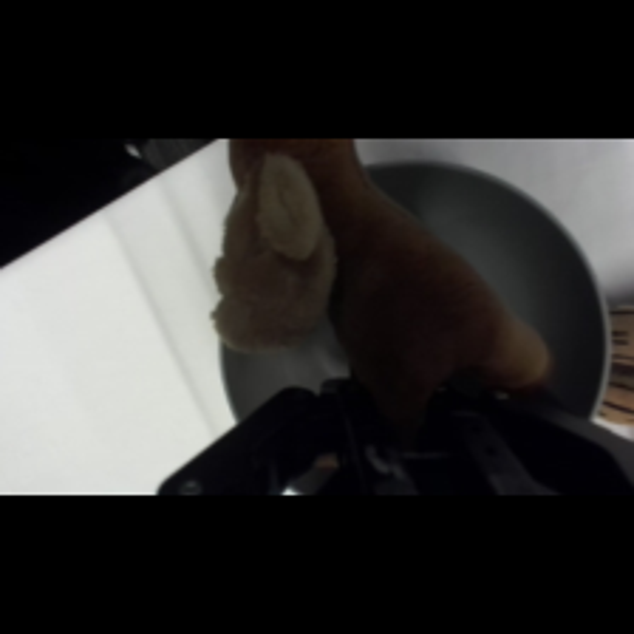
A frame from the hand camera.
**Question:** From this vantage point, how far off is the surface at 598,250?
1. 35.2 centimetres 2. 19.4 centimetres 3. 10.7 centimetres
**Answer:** 2

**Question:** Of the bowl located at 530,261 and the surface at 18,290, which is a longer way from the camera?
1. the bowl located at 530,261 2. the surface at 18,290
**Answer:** 2

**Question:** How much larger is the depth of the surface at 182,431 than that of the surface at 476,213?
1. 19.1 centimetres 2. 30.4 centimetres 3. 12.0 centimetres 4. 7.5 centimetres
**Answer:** 4

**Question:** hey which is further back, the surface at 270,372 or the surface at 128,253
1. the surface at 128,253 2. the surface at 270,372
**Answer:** 1

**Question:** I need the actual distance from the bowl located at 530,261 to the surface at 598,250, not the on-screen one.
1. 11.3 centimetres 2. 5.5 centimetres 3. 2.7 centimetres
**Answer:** 2

